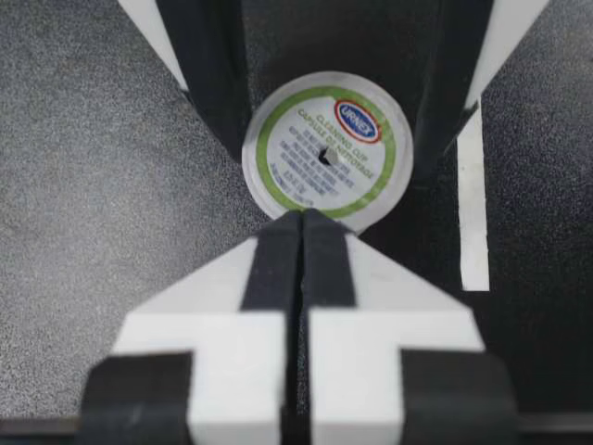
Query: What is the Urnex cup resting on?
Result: A dark speckled surface
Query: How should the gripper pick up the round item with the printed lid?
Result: Grip it gently by opposite sides of its rim, so the lid isn't pressed in or torn further.
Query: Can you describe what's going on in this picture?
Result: A gripper with black and white fingers is positioned around a small round cleaning cup with a white and green printed lid. The cup has a hole in its lid and rests on a dark, speckled surface. A thin white strip lies off to the right.
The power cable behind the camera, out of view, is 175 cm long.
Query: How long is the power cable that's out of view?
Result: 175 cm
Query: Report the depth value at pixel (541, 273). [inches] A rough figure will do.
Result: 8 inches
